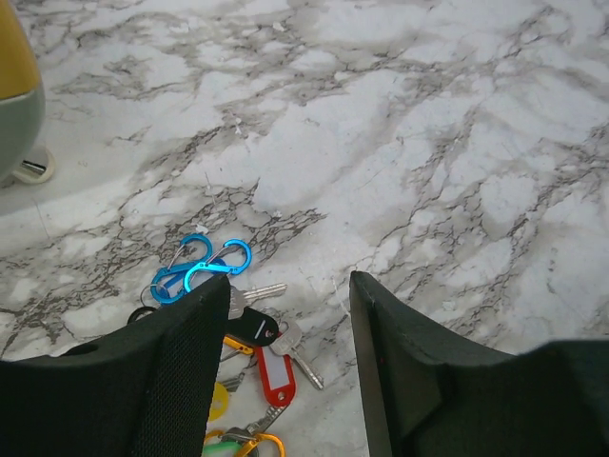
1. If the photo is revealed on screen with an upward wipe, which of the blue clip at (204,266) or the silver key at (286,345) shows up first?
The silver key.
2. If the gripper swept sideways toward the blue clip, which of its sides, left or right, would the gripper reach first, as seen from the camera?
Right.
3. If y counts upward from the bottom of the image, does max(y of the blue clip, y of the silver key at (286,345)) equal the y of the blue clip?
Yes.
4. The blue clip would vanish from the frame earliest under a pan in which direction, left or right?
Right.
